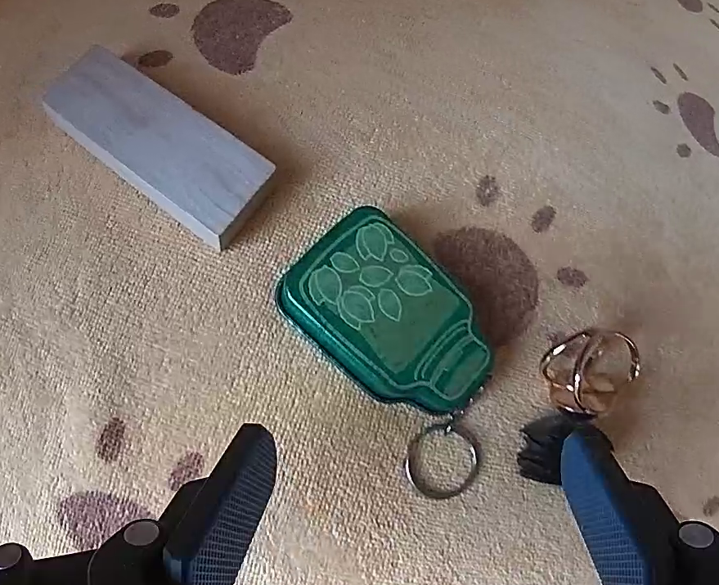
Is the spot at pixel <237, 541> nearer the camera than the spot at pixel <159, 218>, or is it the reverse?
spot at pixel <237, 541>
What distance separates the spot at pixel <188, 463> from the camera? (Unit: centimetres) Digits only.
14.1
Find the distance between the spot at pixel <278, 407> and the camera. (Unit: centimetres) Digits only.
15.1
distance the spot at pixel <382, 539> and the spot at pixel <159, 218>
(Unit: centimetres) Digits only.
12.6
